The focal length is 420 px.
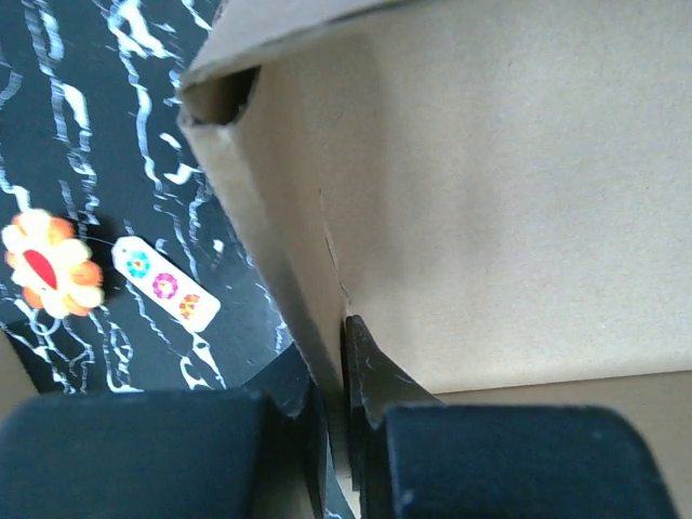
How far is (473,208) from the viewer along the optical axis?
16.2 centimetres

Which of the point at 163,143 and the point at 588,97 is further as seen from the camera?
the point at 163,143

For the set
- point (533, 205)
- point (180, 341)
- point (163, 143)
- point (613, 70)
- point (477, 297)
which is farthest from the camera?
point (180, 341)

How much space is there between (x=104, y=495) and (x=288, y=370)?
59 mm

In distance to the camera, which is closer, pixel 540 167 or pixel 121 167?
pixel 540 167

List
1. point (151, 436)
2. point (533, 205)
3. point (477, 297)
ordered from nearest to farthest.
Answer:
point (151, 436) < point (533, 205) < point (477, 297)

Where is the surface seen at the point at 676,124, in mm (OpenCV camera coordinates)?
(113, -48, 144)

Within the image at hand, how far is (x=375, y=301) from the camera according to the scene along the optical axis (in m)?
0.18

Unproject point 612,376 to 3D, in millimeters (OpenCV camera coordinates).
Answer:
(132, 57, 209)

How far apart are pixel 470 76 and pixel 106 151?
221mm

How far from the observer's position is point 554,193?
0.519 feet

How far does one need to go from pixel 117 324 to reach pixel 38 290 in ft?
0.16

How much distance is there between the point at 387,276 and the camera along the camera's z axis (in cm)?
17.3

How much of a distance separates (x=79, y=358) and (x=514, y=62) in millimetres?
304

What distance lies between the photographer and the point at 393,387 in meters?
0.08

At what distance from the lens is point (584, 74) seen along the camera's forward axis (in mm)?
138

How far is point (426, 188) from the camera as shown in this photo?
0.521 ft

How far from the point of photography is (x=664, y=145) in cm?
14.8

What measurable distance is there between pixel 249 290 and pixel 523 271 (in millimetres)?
158

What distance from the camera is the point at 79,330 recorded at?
277 mm

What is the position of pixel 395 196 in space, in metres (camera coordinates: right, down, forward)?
(0.018, -0.025, 0.160)

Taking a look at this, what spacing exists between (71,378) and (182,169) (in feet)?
0.54
